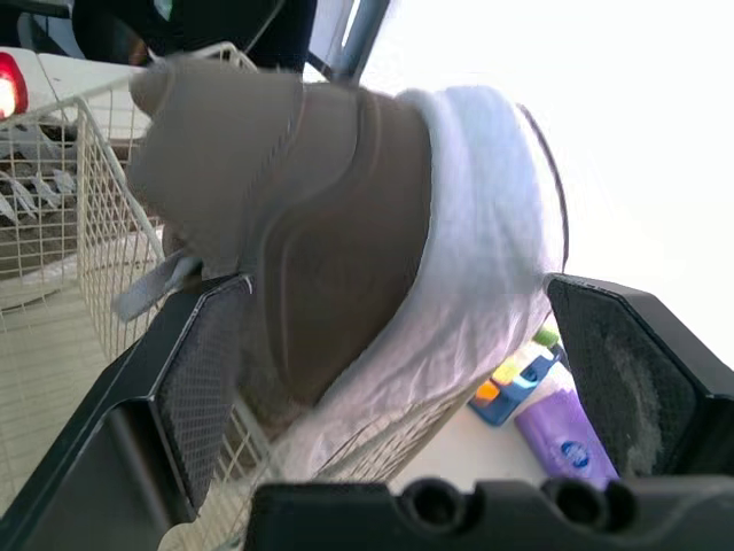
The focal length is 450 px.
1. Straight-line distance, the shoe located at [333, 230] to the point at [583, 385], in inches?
2.4 inches
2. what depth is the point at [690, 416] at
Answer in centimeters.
6.0 centimeters
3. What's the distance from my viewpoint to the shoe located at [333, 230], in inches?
4.0 inches
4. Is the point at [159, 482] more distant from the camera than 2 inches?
yep
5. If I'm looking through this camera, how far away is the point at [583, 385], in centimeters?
8.8 centimeters
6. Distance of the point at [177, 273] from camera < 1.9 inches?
nope
